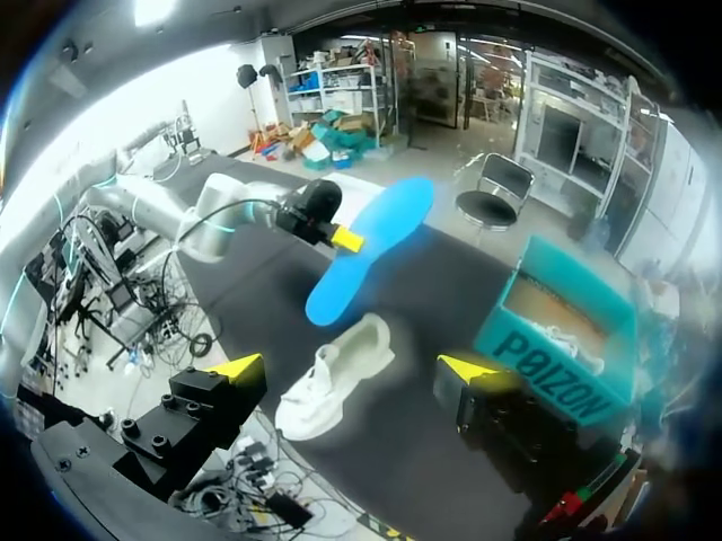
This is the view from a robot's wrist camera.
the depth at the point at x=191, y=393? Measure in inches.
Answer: 2.4 in
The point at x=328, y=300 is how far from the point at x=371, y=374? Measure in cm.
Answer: 21.7 cm
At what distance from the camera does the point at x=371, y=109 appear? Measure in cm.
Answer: 289.9 cm
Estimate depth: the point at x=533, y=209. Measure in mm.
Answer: 2012 mm
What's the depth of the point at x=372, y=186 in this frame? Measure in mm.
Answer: 771 mm
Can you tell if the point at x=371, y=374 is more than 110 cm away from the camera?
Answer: No
